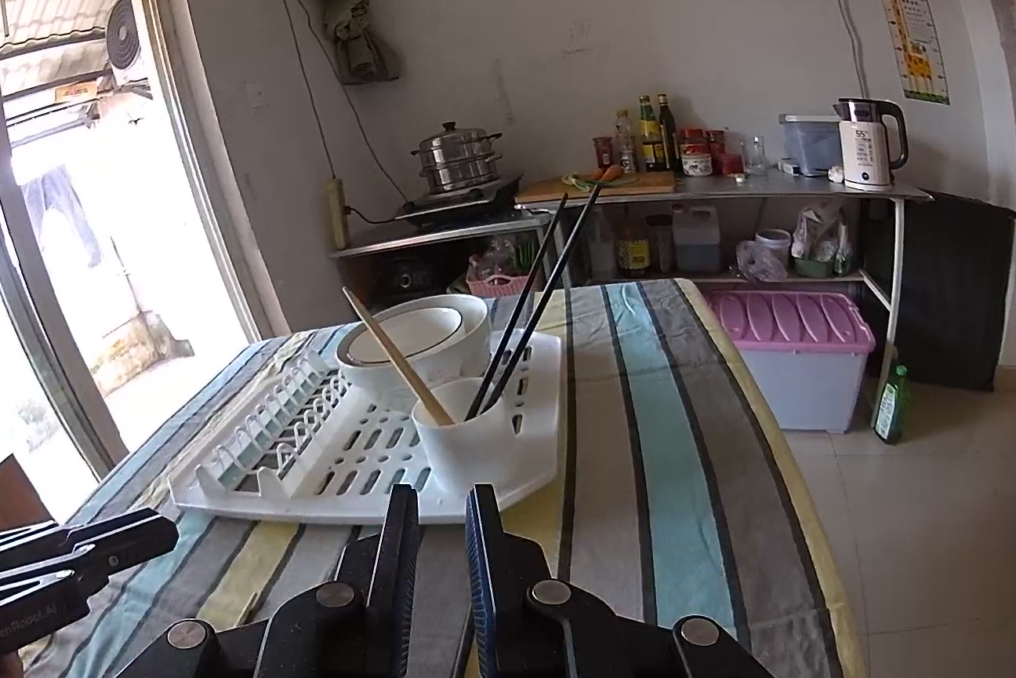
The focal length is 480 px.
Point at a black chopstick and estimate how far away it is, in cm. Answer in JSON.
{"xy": [495, 399], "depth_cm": 32.9}
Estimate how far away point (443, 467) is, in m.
0.335
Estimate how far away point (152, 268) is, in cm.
287.2
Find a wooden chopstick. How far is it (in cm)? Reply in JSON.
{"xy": [399, 360], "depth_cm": 36.7}
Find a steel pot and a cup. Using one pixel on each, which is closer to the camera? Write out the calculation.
Steel pot: pixel (460, 158), depth ≈ 138.5 cm
Cup: pixel (469, 453), depth ≈ 32.3 cm
Comparison: 32.3 < 138.5
Answer: cup
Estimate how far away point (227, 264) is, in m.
1.343
